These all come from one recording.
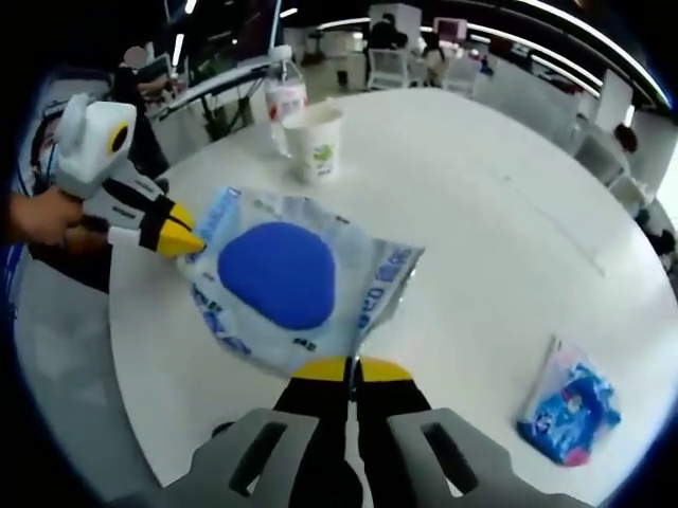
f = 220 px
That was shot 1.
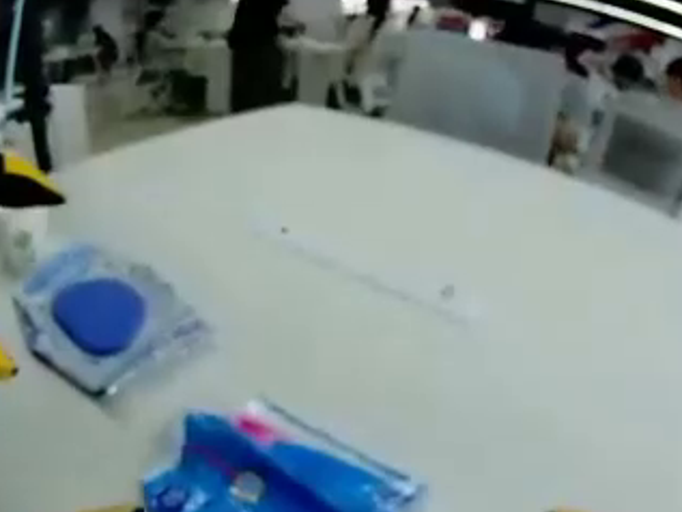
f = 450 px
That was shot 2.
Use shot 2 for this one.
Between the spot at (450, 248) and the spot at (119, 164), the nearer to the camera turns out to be the spot at (450, 248).
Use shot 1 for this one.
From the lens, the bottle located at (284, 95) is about 233 mm away.
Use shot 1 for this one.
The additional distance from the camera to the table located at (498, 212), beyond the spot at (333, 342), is 106 mm.
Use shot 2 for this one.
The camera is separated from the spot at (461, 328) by 378 mm.
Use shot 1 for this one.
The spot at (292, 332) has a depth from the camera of 137 mm.
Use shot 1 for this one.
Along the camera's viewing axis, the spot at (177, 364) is 138 mm out.
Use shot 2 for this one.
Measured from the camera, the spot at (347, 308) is 392 mm away.
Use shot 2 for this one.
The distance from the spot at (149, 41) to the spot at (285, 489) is 5307 mm.
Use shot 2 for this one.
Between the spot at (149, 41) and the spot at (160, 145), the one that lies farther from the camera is the spot at (149, 41).
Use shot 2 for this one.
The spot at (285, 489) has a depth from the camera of 210 mm.
